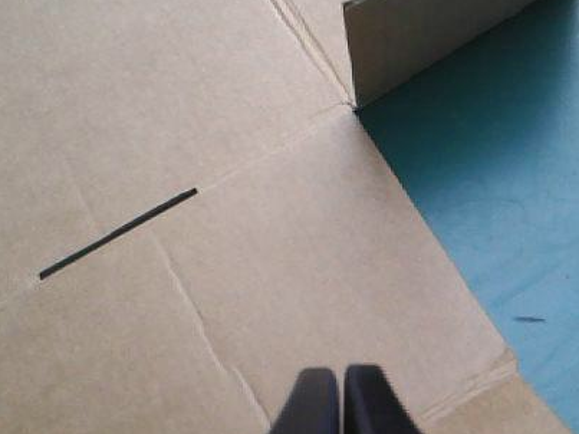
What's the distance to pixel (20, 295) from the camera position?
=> 24.6 centimeters
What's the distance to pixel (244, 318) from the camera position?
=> 23.0 centimeters
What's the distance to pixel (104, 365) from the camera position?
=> 23.2 centimeters
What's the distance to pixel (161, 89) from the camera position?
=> 26.4 centimeters
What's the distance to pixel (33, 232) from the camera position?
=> 25.3 centimeters
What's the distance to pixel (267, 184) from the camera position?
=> 24.5 centimeters
